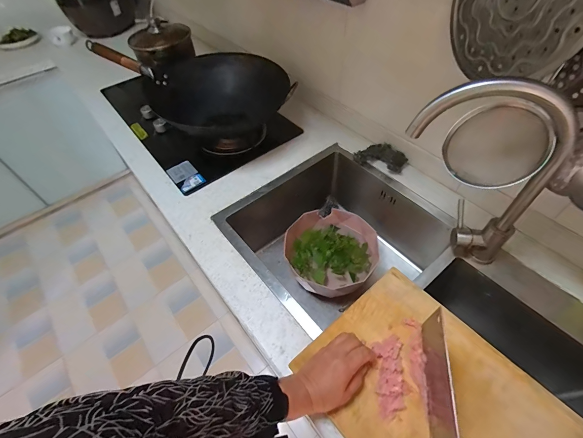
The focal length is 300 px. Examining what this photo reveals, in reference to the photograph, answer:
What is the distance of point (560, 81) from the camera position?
0.441m

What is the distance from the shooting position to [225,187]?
2.526 ft

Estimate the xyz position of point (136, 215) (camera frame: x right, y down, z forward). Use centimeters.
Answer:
(-79.4, -1.6, 153.4)

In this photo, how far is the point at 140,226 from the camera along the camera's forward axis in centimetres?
153.0

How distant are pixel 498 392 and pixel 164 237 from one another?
1449mm

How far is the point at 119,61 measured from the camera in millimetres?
798

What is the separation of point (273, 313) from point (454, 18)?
621 millimetres

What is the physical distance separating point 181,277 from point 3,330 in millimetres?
657

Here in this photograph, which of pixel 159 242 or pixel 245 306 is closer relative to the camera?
pixel 245 306

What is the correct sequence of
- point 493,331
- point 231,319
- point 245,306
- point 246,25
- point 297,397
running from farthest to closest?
point 246,25 → point 231,319 → point 493,331 → point 245,306 → point 297,397

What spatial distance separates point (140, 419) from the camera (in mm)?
260

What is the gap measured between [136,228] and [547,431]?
1613 mm

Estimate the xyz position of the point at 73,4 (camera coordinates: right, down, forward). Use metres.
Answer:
(-0.873, -0.857, 1.202)

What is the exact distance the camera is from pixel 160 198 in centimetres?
76.8

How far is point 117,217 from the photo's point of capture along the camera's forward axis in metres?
1.539

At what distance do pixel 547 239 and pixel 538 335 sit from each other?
19.1cm

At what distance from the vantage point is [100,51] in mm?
769

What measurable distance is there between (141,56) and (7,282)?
1111 millimetres

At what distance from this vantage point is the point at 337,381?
434 millimetres

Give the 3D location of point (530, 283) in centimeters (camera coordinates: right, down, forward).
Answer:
(47.0, 12.7, 58.9)

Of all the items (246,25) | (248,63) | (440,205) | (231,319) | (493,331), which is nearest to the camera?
(493,331)

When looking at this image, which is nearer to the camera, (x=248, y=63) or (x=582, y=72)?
(x=582, y=72)

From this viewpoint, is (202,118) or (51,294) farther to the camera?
(51,294)
